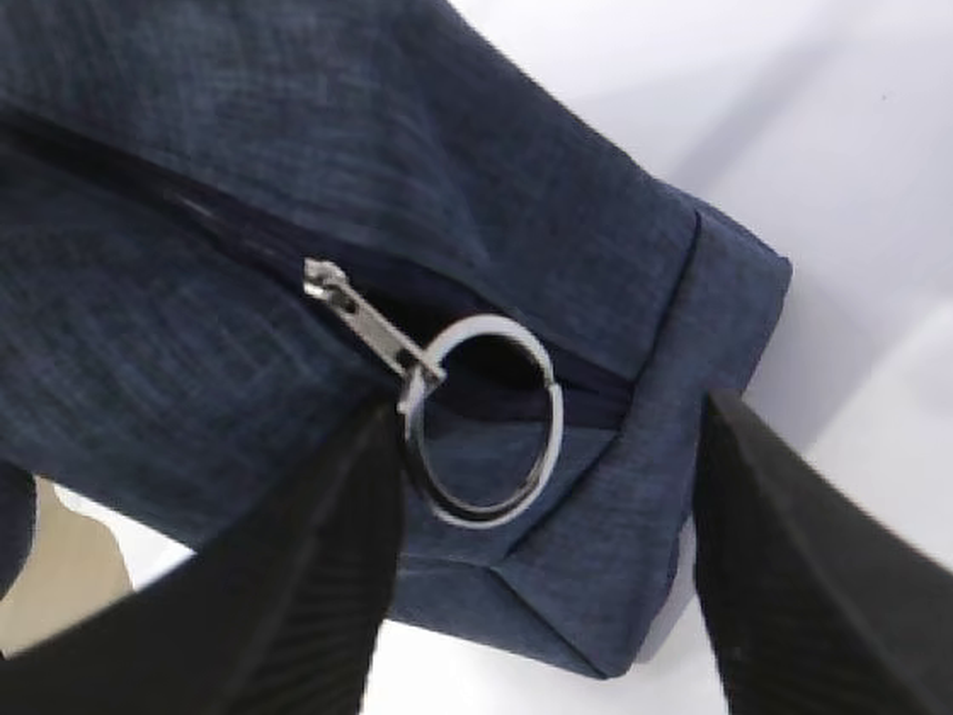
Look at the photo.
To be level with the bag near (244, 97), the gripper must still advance 0.8 inches.
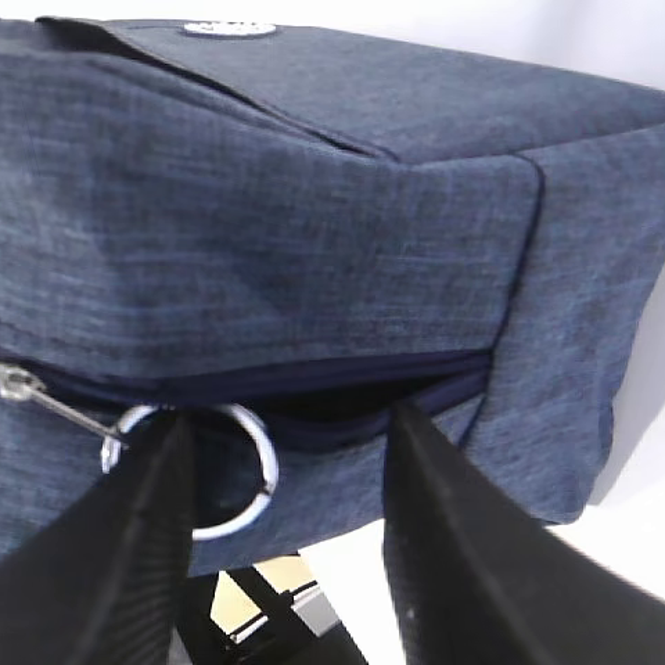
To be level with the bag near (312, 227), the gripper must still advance 0.5 inches.
